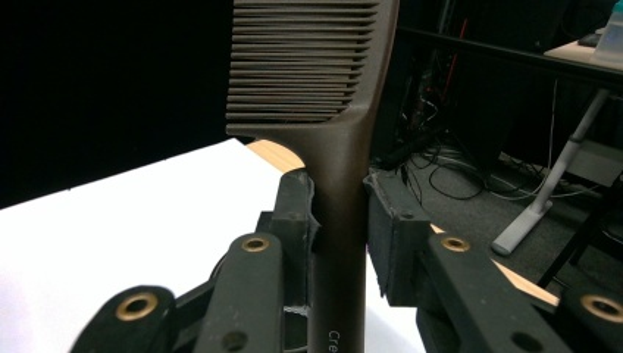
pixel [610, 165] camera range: 3.8 feet
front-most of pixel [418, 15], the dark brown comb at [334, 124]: The dark brown comb at [334, 124]
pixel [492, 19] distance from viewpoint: 4.7 feet
